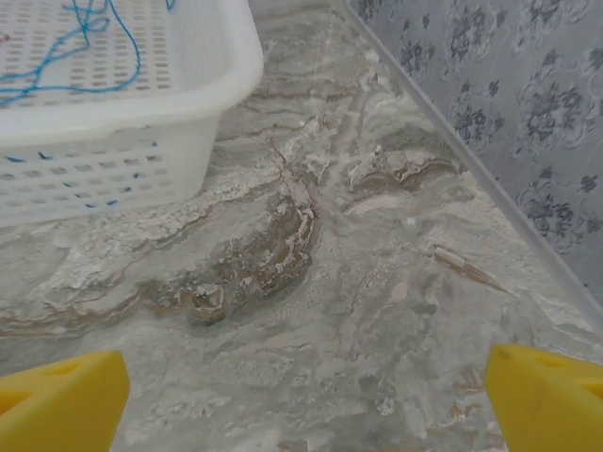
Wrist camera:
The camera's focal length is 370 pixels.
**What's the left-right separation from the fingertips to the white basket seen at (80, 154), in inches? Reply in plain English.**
The TCP must translate sideways to align with the white basket seen at (80, 154), by 3.8 inches to the left.

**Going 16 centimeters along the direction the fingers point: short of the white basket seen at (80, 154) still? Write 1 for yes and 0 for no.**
0

